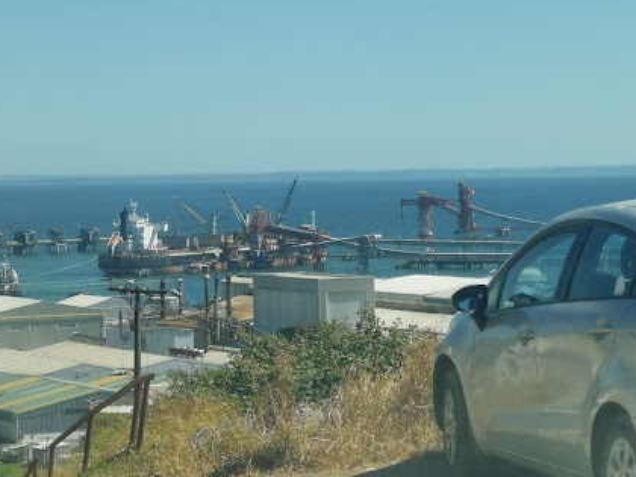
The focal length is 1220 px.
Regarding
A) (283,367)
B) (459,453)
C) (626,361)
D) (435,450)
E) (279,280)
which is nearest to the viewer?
(626,361)

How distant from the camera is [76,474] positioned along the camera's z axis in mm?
12408

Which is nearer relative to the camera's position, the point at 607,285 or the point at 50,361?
the point at 607,285

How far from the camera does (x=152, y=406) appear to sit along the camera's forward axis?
14.5m

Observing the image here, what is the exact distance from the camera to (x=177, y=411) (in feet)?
40.8

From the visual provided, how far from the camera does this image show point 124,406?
25.5m

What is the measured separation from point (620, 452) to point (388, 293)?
43.7m

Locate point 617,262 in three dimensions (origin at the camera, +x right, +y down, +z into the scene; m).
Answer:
(1.38, 0.11, 5.66)

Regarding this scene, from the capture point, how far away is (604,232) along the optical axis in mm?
5919

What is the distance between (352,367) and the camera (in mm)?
11322

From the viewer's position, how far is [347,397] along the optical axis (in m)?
9.81

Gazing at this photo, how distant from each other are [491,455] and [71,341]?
48.8 m

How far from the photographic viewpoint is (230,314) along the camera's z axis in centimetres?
5542

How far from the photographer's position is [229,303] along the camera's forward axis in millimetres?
53659

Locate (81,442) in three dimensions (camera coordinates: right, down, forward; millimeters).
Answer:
(-3529, 3043, 18046)

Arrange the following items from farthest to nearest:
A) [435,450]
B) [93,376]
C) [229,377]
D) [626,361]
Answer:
[93,376], [229,377], [435,450], [626,361]

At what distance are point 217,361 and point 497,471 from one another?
3529 cm

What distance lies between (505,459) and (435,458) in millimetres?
1628

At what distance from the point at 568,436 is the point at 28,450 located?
2695cm

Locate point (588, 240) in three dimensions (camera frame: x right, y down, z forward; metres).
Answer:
(1.34, 0.01, 6.06)

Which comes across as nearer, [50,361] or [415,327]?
[415,327]

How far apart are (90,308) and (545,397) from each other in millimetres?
57996

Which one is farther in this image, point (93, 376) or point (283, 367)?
point (93, 376)
